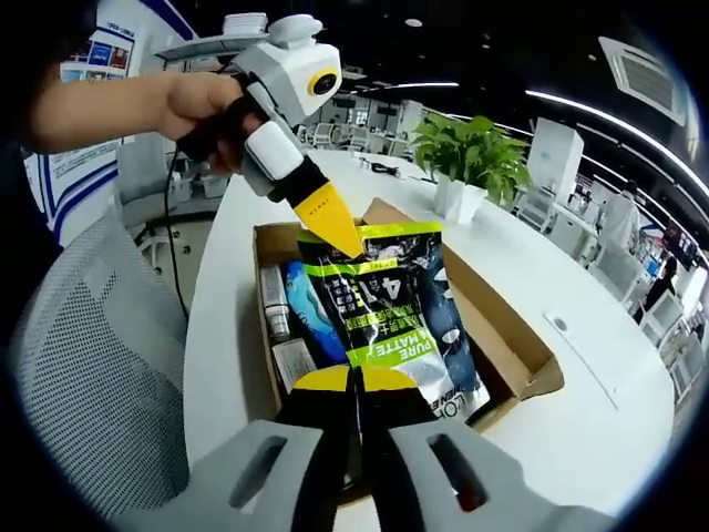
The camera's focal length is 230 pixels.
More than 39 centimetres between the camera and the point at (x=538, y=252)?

yes

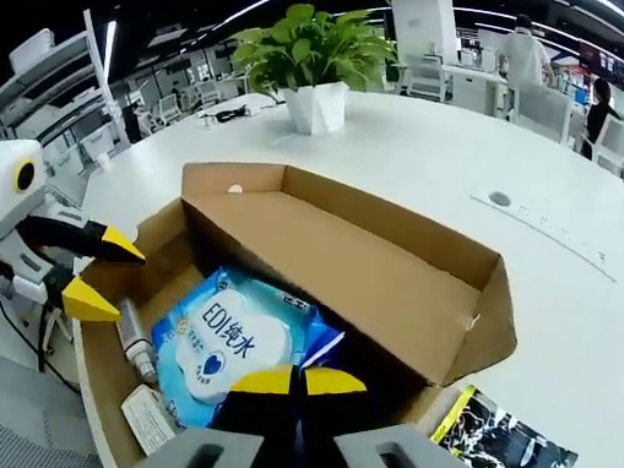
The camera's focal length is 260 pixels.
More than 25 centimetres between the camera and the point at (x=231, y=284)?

no

